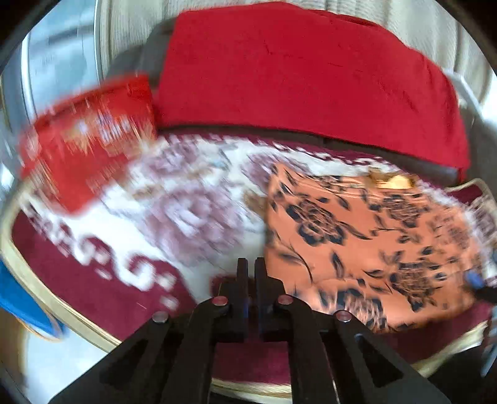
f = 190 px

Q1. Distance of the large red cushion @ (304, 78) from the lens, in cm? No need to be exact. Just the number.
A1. 43

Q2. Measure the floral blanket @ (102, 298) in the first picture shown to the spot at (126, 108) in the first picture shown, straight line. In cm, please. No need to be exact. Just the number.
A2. 35

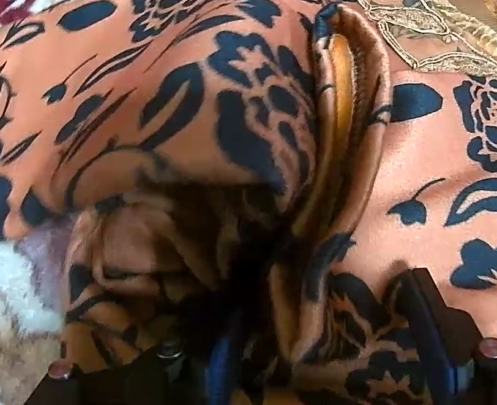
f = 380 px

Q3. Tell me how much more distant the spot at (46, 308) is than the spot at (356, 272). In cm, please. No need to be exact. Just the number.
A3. 2

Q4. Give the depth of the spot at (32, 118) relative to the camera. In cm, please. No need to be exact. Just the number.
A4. 14

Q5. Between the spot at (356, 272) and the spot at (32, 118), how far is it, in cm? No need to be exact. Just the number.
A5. 14

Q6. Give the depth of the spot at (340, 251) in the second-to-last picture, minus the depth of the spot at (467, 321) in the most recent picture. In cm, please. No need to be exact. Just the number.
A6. 12

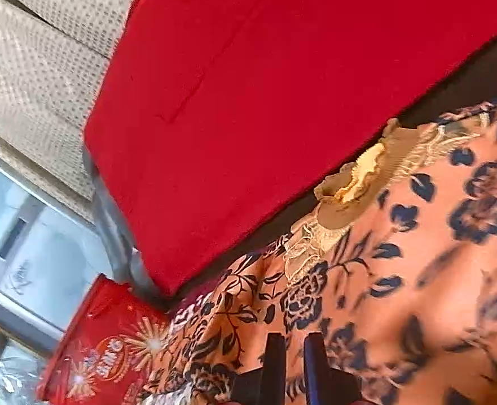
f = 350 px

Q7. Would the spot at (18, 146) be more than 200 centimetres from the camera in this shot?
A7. No

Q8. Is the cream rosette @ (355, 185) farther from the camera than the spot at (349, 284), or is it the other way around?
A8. cream rosette @ (355, 185)

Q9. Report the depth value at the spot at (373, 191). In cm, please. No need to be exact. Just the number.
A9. 30

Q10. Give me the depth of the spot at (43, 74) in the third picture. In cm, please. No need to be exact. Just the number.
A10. 99

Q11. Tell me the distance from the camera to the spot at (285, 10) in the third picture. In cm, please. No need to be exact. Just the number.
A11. 41

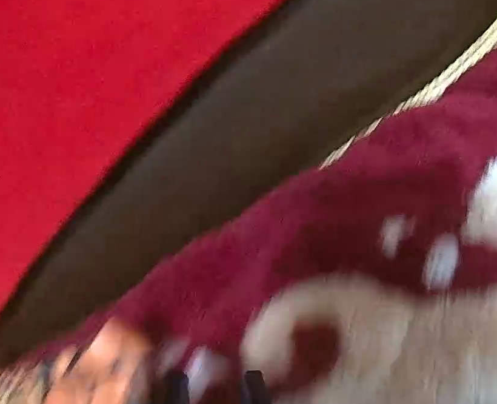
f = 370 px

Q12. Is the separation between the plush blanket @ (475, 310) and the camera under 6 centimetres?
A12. No

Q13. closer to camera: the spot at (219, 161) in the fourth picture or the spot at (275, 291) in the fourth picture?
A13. spot at (275, 291) in the fourth picture

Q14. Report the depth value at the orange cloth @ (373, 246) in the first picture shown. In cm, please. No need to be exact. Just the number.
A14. 21

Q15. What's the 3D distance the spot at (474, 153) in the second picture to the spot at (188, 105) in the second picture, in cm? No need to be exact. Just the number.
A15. 10

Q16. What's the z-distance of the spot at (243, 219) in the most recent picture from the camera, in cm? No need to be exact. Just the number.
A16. 19

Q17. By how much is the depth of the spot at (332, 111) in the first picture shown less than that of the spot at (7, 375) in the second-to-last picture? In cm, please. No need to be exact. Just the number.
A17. 71

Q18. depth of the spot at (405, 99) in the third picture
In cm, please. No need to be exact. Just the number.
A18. 34

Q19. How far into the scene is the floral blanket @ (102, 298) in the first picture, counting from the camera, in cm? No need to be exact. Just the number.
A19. 16

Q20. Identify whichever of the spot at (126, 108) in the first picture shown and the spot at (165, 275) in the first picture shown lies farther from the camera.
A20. spot at (126, 108) in the first picture shown

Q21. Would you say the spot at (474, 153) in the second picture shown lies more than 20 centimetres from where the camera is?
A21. No

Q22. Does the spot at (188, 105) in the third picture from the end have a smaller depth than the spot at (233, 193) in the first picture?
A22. Yes

